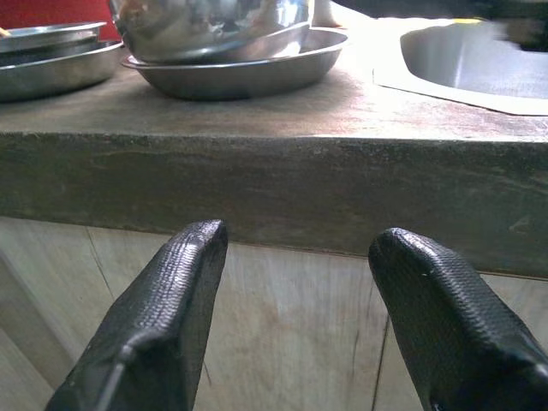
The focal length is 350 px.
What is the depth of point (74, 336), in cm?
44.8
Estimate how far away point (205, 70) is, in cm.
21.6
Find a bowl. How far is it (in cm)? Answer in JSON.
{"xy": [168, 32], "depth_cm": 22.2}
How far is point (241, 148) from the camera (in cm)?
19.1
